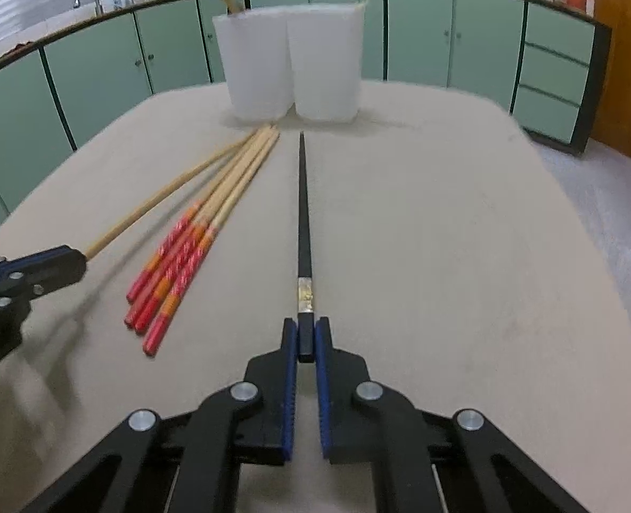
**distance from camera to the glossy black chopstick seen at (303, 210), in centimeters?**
Around 19.7 cm.

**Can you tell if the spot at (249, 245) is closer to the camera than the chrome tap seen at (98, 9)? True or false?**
true

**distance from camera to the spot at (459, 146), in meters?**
Roughly 0.274 m from the viewpoint.

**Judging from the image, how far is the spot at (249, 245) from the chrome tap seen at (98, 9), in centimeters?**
Looks like 204.6 cm.

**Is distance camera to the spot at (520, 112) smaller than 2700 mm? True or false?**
true

